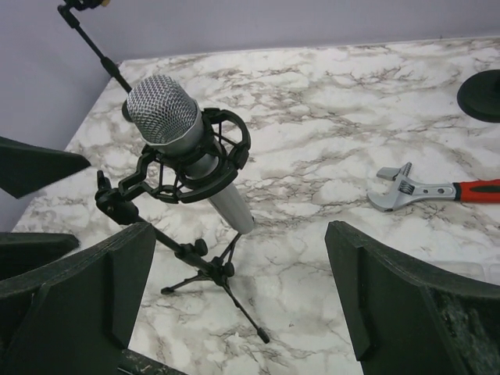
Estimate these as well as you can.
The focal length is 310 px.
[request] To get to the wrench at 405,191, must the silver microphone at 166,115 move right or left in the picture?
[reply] right
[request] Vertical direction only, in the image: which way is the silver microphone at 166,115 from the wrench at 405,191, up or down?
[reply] up
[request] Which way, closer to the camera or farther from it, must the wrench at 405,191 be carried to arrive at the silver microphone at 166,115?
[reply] closer
